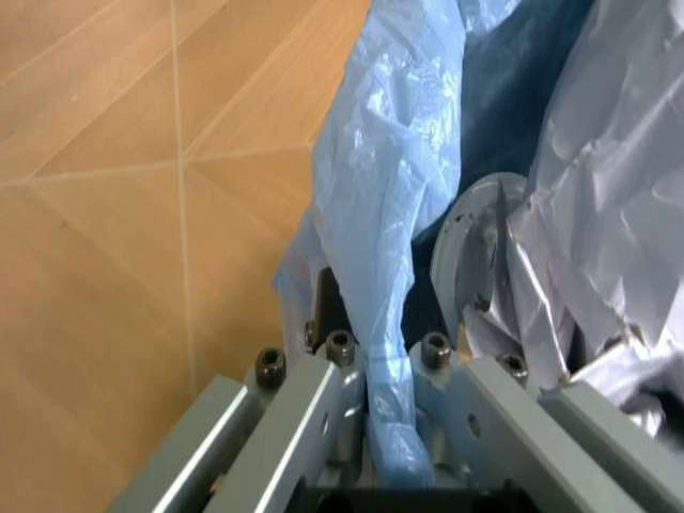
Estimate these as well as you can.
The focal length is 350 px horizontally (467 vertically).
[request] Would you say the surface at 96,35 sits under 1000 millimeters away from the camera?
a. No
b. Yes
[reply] b. Yes
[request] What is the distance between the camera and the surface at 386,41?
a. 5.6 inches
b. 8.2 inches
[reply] a. 5.6 inches
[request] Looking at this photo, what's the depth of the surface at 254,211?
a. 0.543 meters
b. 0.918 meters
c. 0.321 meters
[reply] a. 0.543 meters
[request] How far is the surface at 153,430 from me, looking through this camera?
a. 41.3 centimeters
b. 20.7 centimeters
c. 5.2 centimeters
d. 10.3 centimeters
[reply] a. 41.3 centimeters
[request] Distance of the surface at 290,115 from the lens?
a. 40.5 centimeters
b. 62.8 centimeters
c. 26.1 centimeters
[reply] b. 62.8 centimeters
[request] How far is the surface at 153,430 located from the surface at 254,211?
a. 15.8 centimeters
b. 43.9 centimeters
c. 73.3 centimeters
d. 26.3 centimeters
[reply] d. 26.3 centimeters
